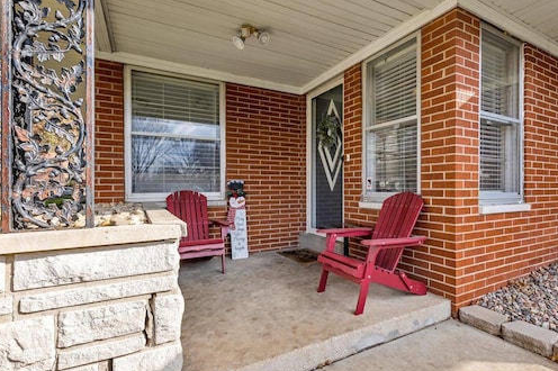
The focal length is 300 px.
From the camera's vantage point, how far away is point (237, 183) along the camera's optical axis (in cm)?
419

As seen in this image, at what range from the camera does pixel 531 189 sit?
282cm

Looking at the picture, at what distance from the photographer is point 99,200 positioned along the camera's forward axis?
3.60m

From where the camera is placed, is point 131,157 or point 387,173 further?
point 131,157

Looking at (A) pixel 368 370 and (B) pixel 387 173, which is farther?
(B) pixel 387 173

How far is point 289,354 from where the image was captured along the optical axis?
170 centimetres

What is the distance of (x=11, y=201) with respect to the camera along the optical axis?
129 cm

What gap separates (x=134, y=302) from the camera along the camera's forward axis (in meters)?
1.38

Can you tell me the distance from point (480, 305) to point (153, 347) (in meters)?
2.47

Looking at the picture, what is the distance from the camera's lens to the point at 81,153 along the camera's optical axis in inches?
55.1

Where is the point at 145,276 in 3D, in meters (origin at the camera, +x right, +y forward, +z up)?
(-0.58, 1.40, -0.41)

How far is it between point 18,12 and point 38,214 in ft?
2.71

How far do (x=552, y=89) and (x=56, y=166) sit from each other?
4.36 meters

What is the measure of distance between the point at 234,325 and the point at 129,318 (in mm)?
880

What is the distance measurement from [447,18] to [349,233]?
2.03 meters

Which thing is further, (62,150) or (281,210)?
(281,210)

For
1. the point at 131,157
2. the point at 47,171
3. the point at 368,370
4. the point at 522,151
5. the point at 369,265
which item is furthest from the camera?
the point at 131,157

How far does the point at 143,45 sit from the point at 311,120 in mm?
2321

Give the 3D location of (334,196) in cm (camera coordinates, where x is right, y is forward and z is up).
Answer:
(82, 428, -16)

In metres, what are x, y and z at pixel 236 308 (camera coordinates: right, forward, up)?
(-0.31, 2.37, -0.96)

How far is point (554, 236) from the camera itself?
119 inches

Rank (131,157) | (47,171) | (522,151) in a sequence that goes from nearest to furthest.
1. (47,171)
2. (522,151)
3. (131,157)

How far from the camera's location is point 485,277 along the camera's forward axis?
2.48m
